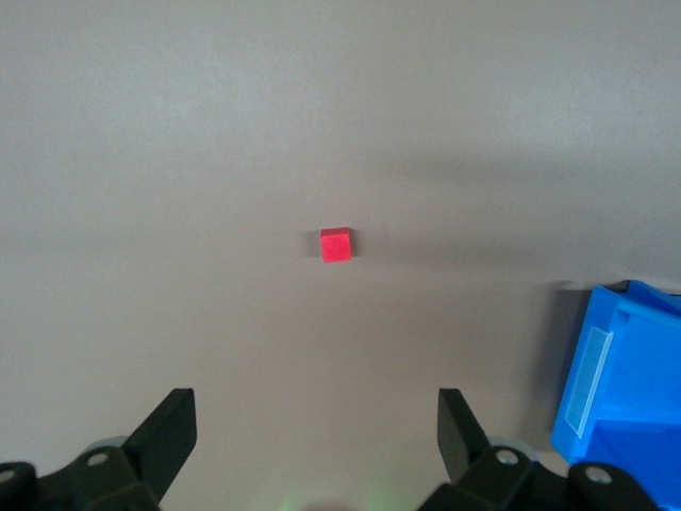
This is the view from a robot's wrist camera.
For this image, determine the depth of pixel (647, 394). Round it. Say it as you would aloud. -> Fifty-nine centimetres
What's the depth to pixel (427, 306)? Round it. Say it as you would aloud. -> Fifty-six centimetres
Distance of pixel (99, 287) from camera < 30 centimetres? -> Nope
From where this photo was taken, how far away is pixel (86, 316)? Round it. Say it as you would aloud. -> Fifty-seven centimetres
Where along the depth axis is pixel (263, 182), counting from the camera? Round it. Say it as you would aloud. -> Fifty-two centimetres
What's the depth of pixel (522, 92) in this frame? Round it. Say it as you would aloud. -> Forty-eight centimetres
